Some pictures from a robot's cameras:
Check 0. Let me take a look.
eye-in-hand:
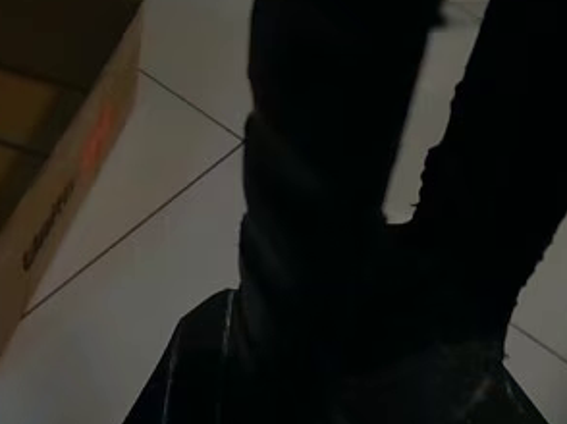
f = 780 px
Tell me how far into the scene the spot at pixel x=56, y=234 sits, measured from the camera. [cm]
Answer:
Roughly 86.3 centimetres from the viewpoint.
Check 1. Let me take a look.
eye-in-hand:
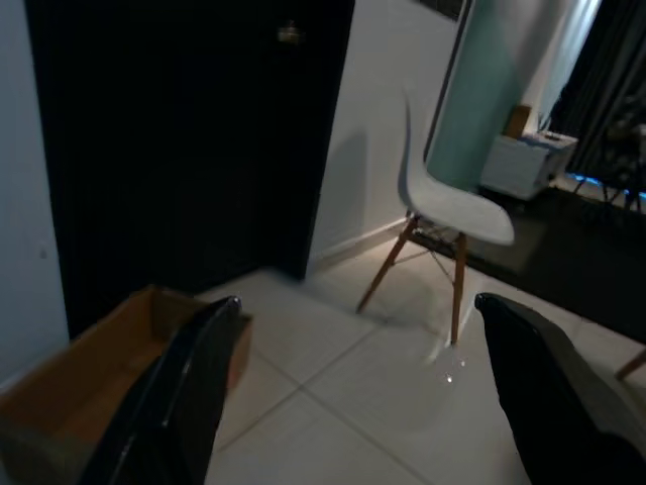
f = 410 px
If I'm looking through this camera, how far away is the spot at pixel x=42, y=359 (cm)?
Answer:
I'd estimate 88.6 centimetres.
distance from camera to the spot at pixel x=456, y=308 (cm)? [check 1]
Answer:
Somewhere near 135.2 centimetres.
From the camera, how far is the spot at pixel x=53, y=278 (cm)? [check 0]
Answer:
Close to 86.9 centimetres.
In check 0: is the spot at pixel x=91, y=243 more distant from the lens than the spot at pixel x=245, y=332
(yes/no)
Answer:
yes
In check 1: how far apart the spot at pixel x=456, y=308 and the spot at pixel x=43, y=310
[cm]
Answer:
That's roughly 115.0 centimetres.
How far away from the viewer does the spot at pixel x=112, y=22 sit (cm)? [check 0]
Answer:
That's 94.9 centimetres.
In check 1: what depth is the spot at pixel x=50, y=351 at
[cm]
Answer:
I'd estimate 89.3 centimetres.
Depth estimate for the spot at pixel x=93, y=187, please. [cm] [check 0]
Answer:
95.6 centimetres, roughly.
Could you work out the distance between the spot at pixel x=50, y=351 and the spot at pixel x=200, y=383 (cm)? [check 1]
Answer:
About 101.9 centimetres.
